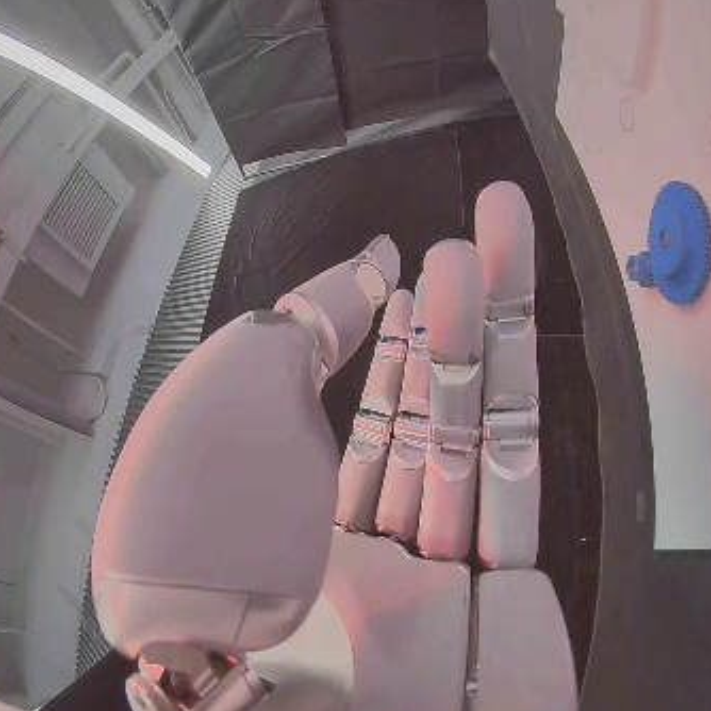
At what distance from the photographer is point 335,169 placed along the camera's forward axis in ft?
3.836

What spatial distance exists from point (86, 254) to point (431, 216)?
6.691ft

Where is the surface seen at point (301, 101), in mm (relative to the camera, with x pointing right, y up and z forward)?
(-208, 881, 1049)

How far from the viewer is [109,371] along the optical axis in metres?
1.249

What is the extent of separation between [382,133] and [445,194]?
0.456m

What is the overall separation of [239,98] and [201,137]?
157.3 centimetres

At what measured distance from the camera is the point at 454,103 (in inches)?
40.33

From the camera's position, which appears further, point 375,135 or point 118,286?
point 118,286

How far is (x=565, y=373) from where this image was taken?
651 millimetres

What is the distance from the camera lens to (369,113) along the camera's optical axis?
111.9cm

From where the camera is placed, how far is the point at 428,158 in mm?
1019

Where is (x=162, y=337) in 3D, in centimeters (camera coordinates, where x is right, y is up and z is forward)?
(-93.6, 7.7, 120.4)

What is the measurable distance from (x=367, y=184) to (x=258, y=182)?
0.643 m

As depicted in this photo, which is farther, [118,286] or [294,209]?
[118,286]

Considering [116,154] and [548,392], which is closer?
[548,392]

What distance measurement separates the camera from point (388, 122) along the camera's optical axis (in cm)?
117.2

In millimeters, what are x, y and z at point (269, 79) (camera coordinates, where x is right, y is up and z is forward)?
(-330, 930, 964)

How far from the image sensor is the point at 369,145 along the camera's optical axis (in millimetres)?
1154

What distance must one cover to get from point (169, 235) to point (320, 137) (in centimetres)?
112.8

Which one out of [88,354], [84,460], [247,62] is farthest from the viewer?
[88,354]

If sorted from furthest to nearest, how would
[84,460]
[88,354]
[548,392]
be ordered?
[88,354]
[84,460]
[548,392]

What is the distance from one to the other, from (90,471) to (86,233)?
1243 millimetres

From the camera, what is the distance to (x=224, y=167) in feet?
5.195
